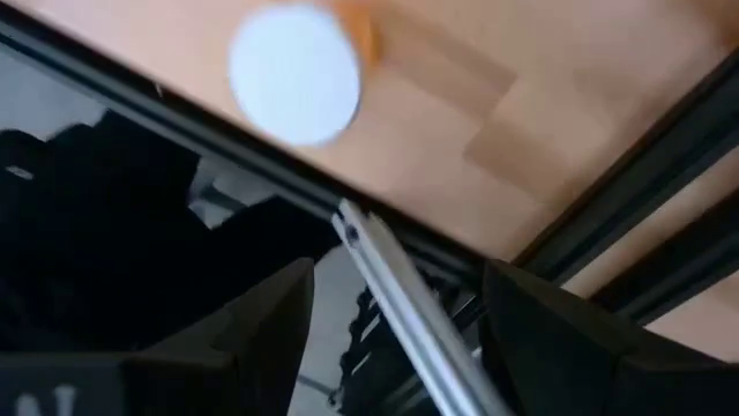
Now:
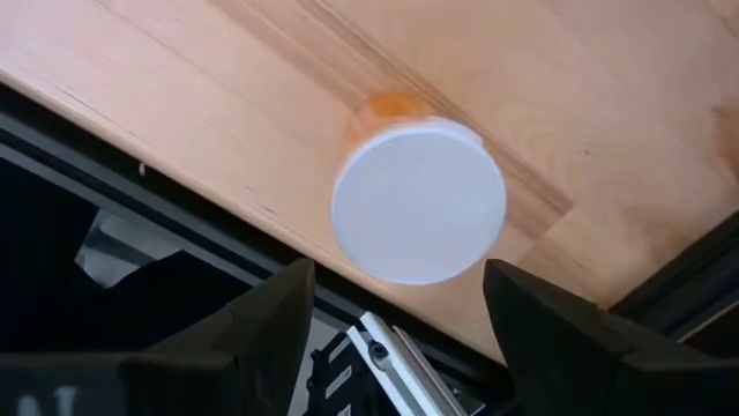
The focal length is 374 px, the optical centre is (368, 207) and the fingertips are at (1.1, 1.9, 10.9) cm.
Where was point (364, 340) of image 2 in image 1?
[343, 224]
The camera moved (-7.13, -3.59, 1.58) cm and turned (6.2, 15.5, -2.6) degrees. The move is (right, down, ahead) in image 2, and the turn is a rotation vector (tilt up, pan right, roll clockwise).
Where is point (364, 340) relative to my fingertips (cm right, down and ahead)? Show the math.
Match in image 1: (343, 224)
Lens distortion: small
With the camera's turn undone = (343, 224) rotated by (-6.2, -15.5, 2.6) degrees = (234, 264)
Parallax in x = 234 - 364 = -130 px
Pixels from centre = 234 - 368 = -134 px
Depth = (focal length · move right - pixels from centre · move ahead) / parallax = (374 · (-7.13) - (-134) · 1.58) / (-130) = (-2666.62 - (-211.72)) / (-130) = -2454.9 / (-130) = 18.9 cm
Right of the camera = (x - centre x) · depth / focal length = (364 - 368) · 18.9 / 374 = -0.2 cm
Down from the camera = (y - centre y) · depth / focal length = (340 - 207) · 18.9 / 374 = 6.7 cm
Offset = (right, down, depth) - fingertips = (-0.2, 6.7, 18.9) - (1.1, 1.9, 10.9) = (-1.3, 4.8, 8.0) cm
Would closing now pinch that exact spot? no
